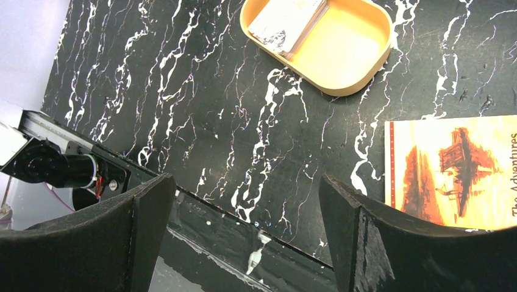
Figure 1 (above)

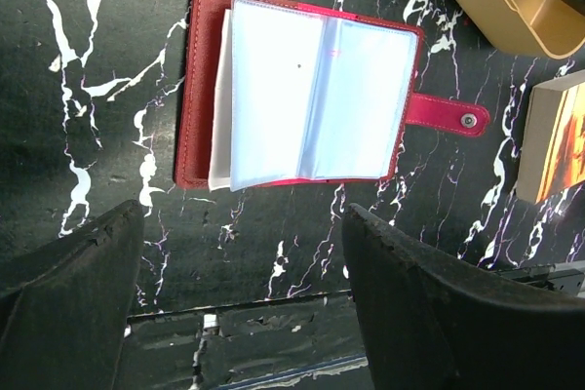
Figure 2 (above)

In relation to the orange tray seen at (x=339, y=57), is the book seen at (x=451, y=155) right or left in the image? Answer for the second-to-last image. right
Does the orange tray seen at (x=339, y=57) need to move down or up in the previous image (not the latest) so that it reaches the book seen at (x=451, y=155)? down
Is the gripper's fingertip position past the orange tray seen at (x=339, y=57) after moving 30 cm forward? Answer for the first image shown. yes
